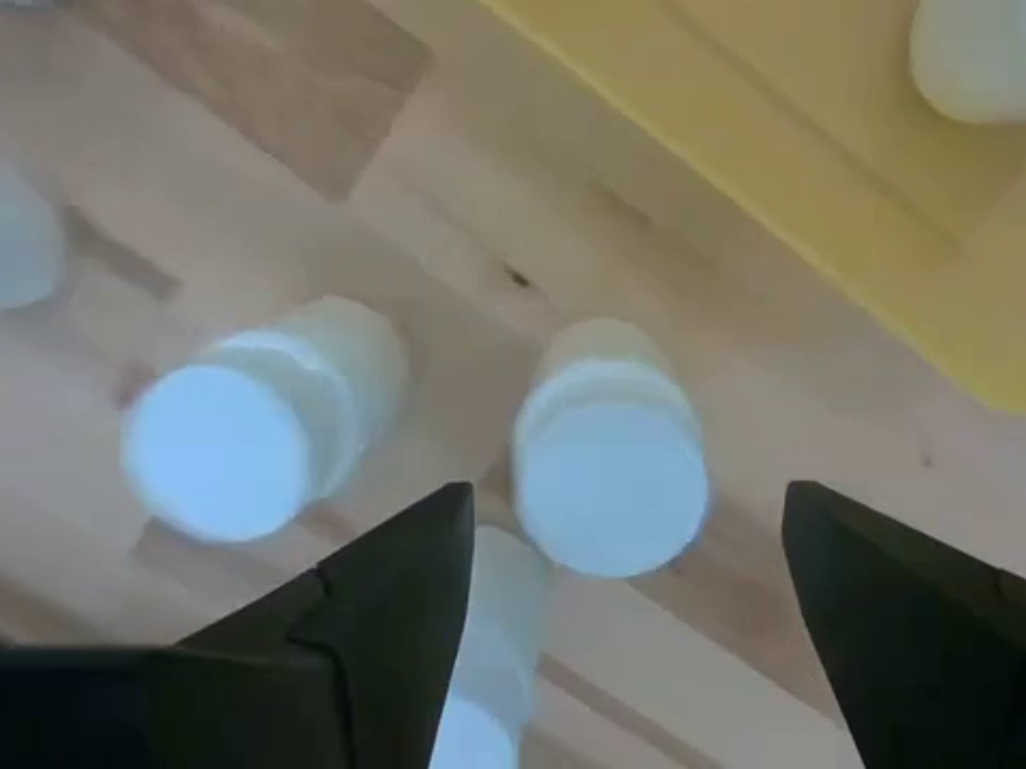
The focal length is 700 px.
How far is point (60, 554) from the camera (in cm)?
21.7
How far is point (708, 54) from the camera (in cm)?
17.0
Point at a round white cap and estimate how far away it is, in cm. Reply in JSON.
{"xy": [216, 441], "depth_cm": 12.8}
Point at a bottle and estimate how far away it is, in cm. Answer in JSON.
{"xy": [255, 426], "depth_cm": 12.7}
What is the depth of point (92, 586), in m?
0.220
